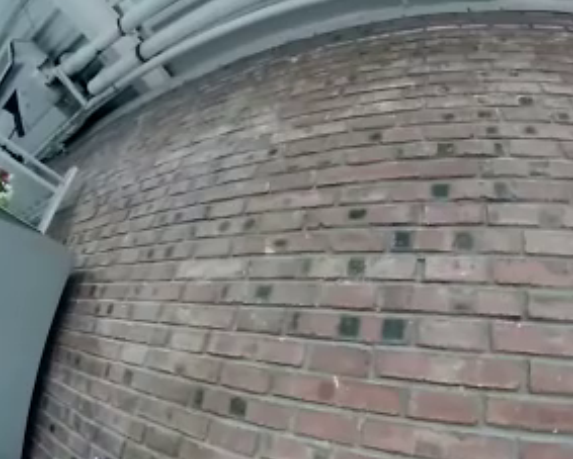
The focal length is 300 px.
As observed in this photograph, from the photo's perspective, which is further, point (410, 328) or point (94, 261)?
point (94, 261)

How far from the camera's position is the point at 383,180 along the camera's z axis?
0.649 m

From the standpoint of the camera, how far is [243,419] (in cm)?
48.9

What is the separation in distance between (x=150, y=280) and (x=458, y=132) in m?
0.859

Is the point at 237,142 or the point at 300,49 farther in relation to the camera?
the point at 300,49

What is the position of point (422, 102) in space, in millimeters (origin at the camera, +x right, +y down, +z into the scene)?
(332, -342, 748)

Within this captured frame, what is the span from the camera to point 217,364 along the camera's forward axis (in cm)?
58.0

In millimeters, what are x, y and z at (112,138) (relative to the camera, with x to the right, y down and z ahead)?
(-977, -547, 1705)

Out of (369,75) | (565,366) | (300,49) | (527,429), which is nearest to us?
(527,429)

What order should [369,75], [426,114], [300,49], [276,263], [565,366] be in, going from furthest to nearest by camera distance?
[300,49] > [369,75] > [426,114] > [276,263] > [565,366]

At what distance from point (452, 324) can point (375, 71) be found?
801mm

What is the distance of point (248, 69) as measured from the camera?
4.309 feet

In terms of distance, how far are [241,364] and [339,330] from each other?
0.679ft

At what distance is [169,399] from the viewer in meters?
0.590

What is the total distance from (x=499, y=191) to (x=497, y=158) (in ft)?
0.292

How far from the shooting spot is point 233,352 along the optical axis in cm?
57.9

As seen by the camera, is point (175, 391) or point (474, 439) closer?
point (474, 439)

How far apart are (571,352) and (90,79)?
7.868 ft

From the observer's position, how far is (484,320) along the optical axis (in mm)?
402

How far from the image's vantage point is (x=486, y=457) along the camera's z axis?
0.287m

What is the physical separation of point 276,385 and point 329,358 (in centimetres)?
11.1

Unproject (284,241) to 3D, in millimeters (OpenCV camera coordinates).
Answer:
(-5, 25, 675)

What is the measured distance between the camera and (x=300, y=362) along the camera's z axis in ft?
1.647
